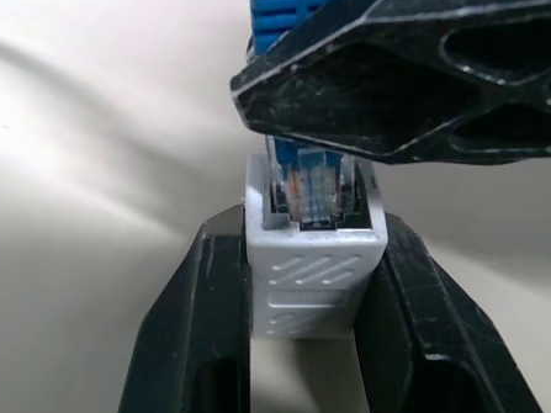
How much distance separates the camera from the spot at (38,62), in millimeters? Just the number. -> 144
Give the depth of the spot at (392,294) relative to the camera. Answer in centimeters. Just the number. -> 6.8
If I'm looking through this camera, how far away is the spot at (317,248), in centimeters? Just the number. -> 7.1
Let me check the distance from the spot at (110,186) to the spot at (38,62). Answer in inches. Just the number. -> 2.3
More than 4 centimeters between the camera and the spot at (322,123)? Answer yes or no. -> Yes.
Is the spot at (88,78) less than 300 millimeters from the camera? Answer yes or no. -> Yes.
